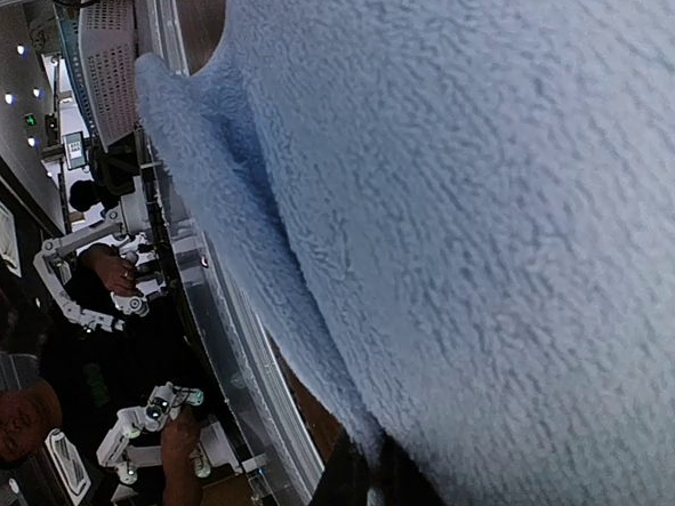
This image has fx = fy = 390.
Query: Give the end-effector-frame move to the blue towel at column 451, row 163, all three parts. (Unit: cm)
Result: right by 1.0 / up by 7.4 / back by 1.1
